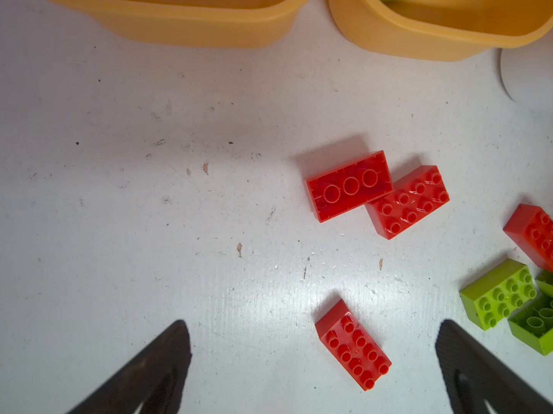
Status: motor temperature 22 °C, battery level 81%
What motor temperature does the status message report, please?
22 °C
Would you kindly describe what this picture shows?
Red and green toy bricks lie on a pale, scuffed surface, with two yellow-orange containers at the top edge, part of a white object at the upper right and two dark gripper fingers at the bottom.
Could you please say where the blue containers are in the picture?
The containers at the top edge are actually yellow-orange, not blue.
Tell me the distance between the camera and the lone red brick at [353, 345]. Use cm.
21.1cm
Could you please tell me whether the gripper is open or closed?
The gripper is open, with its two dark fingers well apart.
